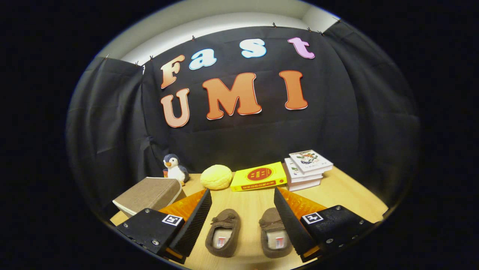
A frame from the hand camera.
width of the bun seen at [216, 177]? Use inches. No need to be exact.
6 inches
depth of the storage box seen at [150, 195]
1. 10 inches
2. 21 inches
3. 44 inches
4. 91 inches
1.
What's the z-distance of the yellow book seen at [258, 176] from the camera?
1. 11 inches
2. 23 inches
2.
